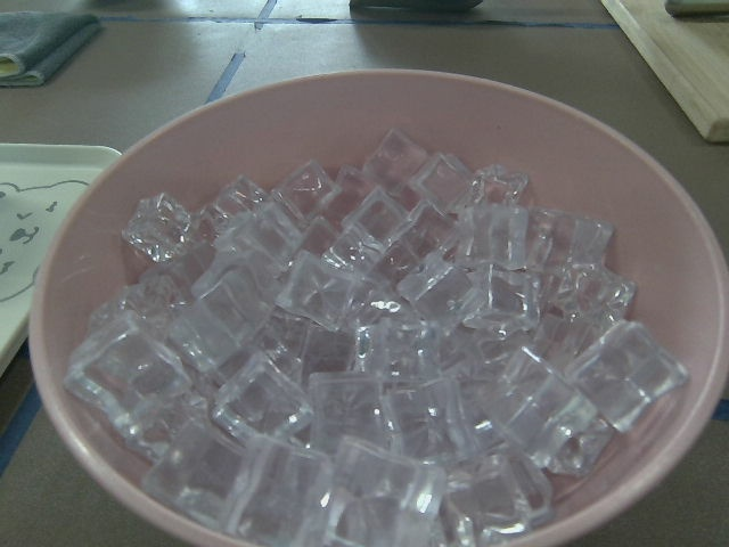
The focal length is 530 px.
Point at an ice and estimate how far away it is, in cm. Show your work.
Location: (627, 369)
Endpoints: (595, 403), (658, 342)
Apparent size = √((658 − 595)² + (403 − 342)²) = 88 px
Actual size ≈ 2.4 cm
Depth = focal length × actual size / apparent size = 530 × 2.4 / 88 = 14.5 cm
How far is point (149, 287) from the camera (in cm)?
18.2
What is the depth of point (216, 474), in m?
0.127
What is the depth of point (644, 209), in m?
0.184
